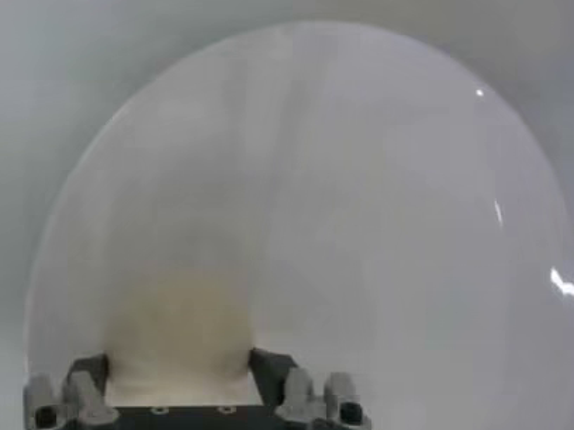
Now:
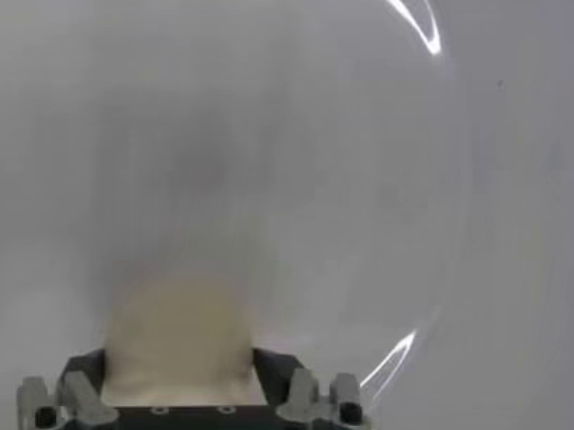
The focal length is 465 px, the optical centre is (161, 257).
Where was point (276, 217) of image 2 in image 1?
[398, 369]
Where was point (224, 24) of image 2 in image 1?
[367, 200]
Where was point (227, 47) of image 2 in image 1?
[367, 219]
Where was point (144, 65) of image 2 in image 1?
[295, 233]
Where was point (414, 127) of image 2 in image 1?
[531, 297]
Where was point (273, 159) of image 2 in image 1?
[399, 317]
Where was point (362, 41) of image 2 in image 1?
[488, 220]
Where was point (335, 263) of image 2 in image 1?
[448, 414]
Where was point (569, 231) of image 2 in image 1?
out of view
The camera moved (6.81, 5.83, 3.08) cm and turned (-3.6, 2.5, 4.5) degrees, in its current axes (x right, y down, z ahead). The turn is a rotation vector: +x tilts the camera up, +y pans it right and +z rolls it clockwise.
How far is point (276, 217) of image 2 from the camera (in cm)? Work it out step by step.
Match in image 1: (398, 369)
Lens distortion: small
With the camera's turn undone = (398, 369) rotated by (3.6, -2.5, -4.5) degrees = (377, 319)
Shift in y = 319 − 217 = 102 px
Pixels from centre = 319 − 257 = 62 px
Depth = (focal length × move down − pixels from centre × move ahead) / shift = (465 × 5.83 − 62 × 3.08) / 102 = (2710.95 − 190.96) / 102 = 2519.99 / 102 = 24.7 cm
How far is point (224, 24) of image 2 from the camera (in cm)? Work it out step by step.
Match in image 1: (367, 200)
Lens distortion: small
With the camera's turn undone = (367, 200) rotated by (3.6, -2.5, -4.5) degrees = (339, 156)
Shift in y = 156 − 24 = 132 px
Pixels from centre = 156 − 257 = -101 px
Depth = (focal length × move down − pixels from centre × move ahead) / shift = (465 × 5.83 − (-101) × 3.08) / 132 = (2710.95 − (-311.08)) / 132 = 3022.03 / 132 = 22.9 cm
